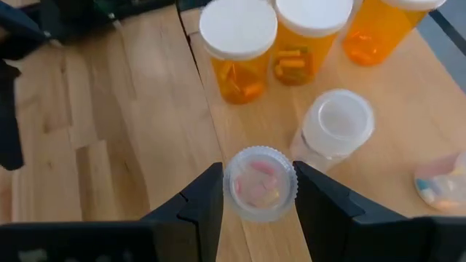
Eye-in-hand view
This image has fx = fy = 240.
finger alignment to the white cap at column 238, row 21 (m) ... 0.010 left, 0.067 up
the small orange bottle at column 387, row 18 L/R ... right
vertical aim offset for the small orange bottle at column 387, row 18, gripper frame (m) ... 0.071 up
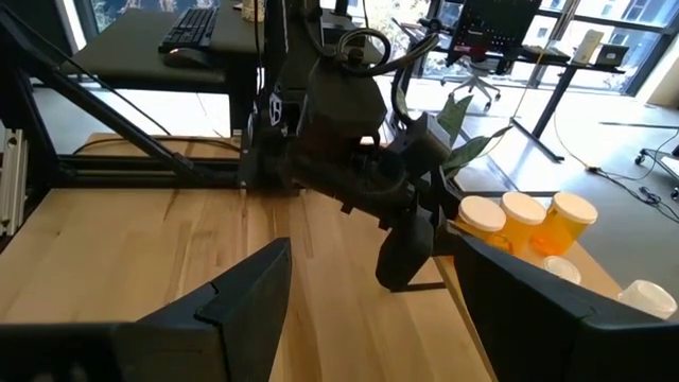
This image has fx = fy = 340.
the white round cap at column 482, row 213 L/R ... right
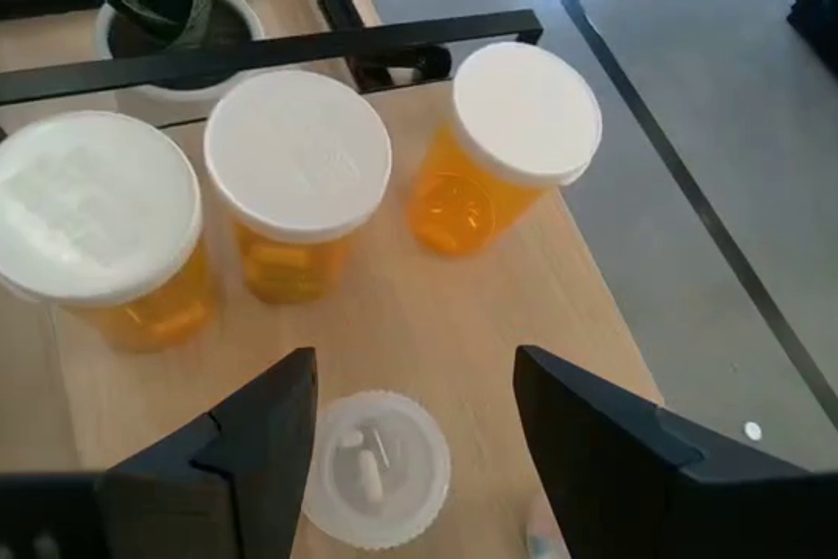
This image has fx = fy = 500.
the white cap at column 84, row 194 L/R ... left
